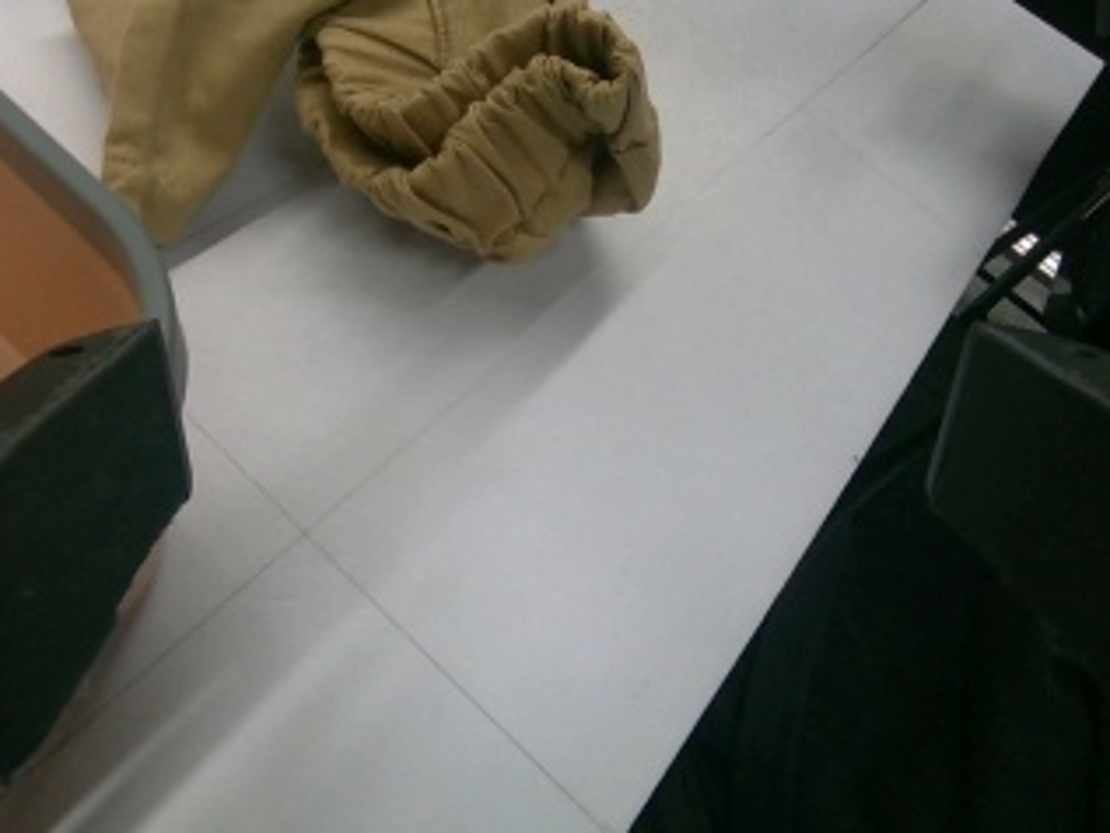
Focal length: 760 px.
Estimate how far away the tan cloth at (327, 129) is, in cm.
20.0
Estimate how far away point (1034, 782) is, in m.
0.239
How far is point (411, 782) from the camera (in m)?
0.174
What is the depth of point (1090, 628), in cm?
7.1
